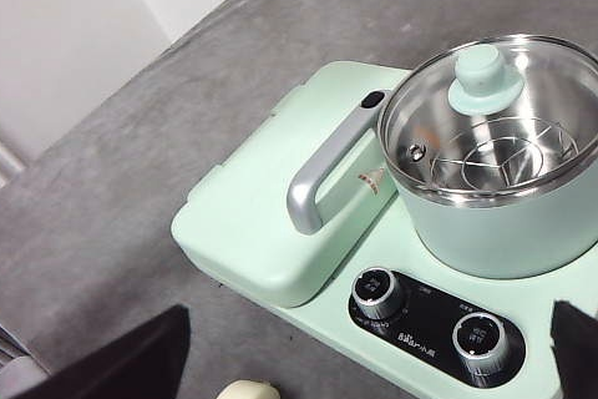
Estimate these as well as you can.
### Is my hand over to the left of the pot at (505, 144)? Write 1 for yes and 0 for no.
1

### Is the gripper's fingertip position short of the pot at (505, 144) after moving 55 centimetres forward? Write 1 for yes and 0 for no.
0

